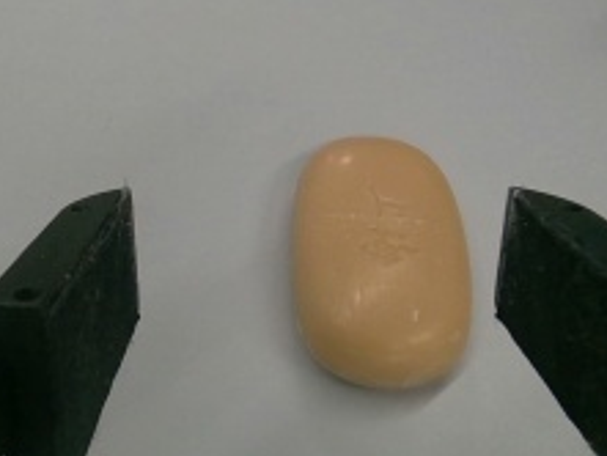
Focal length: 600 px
farther from camera: the spot at pixel x=17, y=12 or the peach-coloured soap bar?
That would be the spot at pixel x=17, y=12.
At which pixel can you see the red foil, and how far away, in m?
I don't see the red foil anywhere in the frame.
